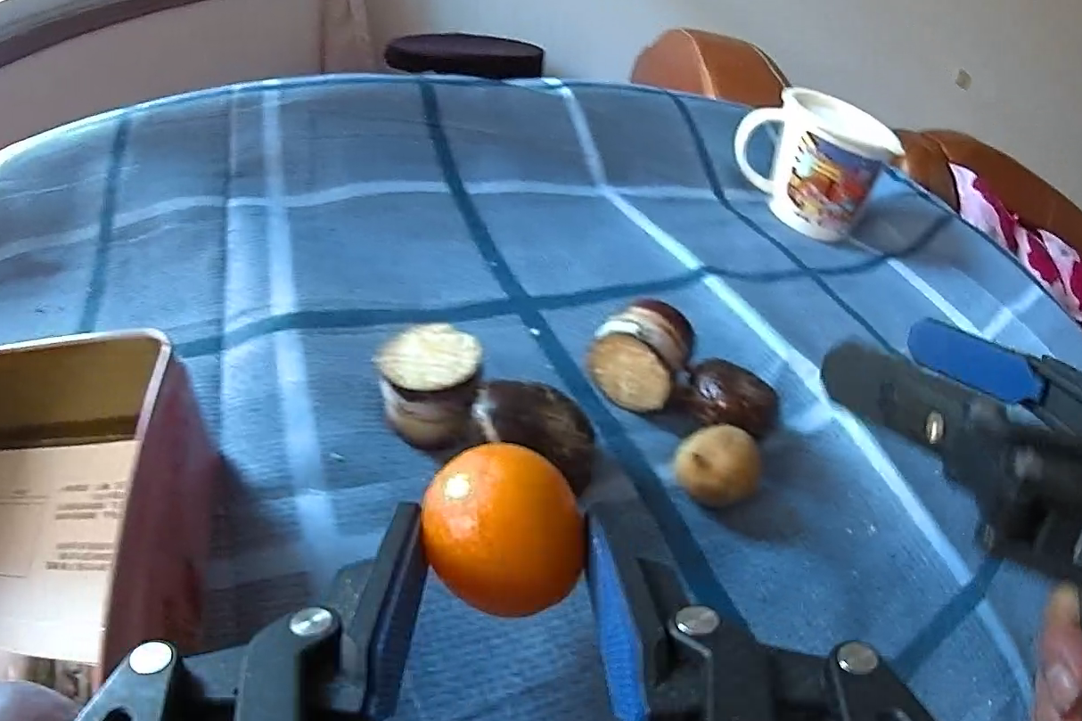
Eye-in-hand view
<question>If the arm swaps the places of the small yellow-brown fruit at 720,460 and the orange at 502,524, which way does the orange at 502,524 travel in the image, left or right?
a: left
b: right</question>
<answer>b</answer>
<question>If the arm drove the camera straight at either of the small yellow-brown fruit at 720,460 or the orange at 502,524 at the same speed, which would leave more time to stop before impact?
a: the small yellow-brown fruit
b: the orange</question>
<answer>a</answer>
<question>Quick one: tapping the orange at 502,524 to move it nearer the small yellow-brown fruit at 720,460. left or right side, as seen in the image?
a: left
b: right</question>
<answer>a</answer>
